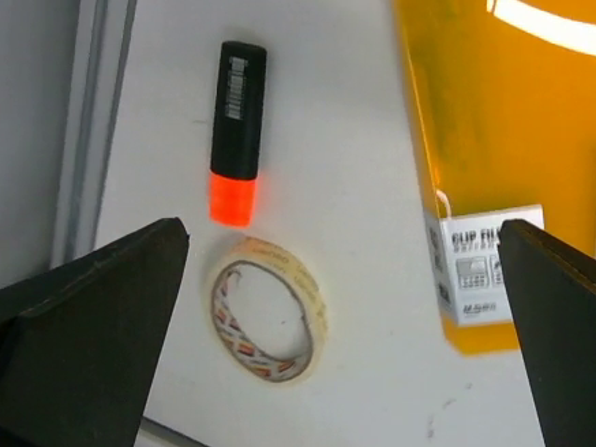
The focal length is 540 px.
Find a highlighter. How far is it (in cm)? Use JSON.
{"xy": [242, 62], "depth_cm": 27.0}
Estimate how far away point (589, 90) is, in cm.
24.8
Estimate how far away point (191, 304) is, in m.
0.36
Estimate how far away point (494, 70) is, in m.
0.25
